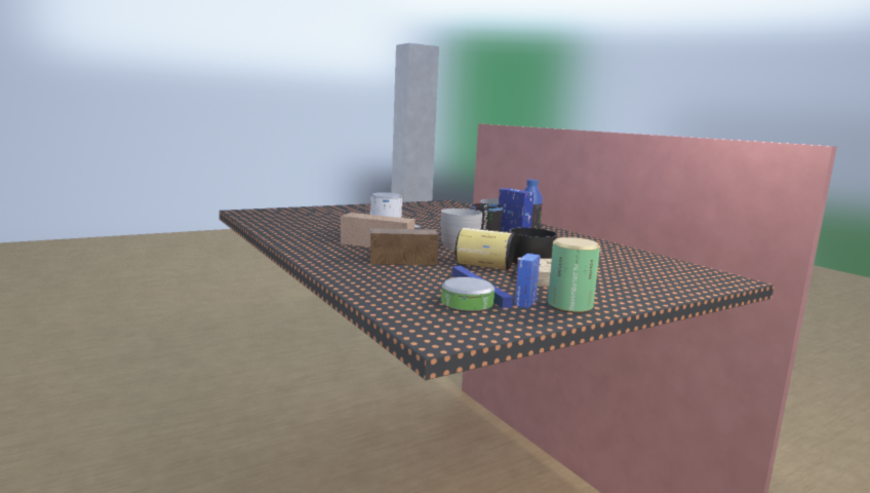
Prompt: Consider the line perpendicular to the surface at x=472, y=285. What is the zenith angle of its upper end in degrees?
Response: 0°

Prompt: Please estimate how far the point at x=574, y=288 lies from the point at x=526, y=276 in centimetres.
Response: 8cm

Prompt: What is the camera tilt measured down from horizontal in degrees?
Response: 13°

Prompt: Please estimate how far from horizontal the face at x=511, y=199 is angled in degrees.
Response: 90°

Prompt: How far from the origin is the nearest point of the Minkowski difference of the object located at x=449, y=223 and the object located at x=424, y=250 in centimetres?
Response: 10cm

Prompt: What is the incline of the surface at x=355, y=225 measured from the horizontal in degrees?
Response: 90°

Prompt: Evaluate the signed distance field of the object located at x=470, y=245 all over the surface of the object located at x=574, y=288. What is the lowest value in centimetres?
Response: 17cm

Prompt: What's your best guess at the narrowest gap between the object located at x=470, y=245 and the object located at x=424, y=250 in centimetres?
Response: 3cm

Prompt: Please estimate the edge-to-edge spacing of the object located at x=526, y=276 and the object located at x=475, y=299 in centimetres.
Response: 4cm

